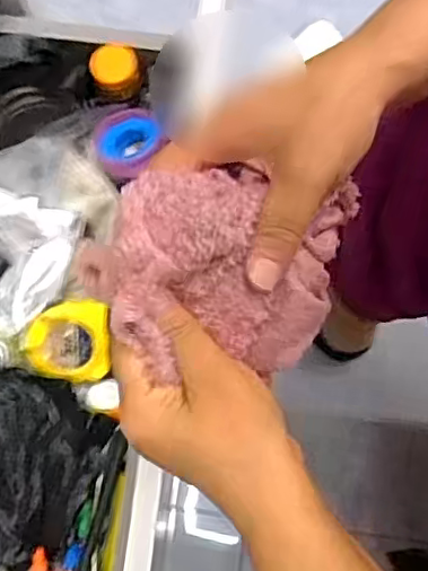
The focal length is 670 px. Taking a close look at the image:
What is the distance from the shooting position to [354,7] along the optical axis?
988 millimetres

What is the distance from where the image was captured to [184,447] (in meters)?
0.30

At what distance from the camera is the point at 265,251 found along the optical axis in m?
0.32

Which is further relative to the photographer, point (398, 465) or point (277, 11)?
point (277, 11)

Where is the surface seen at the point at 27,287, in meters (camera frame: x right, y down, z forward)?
(-0.168, 0.001, 0.602)

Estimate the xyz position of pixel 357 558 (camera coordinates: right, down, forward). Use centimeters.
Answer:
(6.5, 12.4, 31.0)

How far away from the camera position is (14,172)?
63.0 cm

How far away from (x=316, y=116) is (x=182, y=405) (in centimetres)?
14.8

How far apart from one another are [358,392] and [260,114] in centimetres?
59.6

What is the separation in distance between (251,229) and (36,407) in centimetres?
34.4

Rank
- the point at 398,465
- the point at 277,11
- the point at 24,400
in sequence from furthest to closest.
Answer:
the point at 277,11, the point at 398,465, the point at 24,400

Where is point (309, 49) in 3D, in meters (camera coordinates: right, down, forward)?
(0.136, -0.336, 0.947)

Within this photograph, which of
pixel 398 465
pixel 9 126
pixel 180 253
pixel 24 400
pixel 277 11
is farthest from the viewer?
pixel 277 11

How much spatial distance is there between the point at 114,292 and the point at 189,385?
5.6 centimetres

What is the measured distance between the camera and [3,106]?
2.129 feet

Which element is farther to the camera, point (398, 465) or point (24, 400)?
point (398, 465)

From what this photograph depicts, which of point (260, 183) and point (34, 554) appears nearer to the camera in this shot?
point (260, 183)

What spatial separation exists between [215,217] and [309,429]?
586 millimetres

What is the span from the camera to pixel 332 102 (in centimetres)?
31.2

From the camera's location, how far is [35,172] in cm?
63.3

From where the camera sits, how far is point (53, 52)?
2.194 ft

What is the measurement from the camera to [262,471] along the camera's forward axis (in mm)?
303

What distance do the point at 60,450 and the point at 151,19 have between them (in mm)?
731
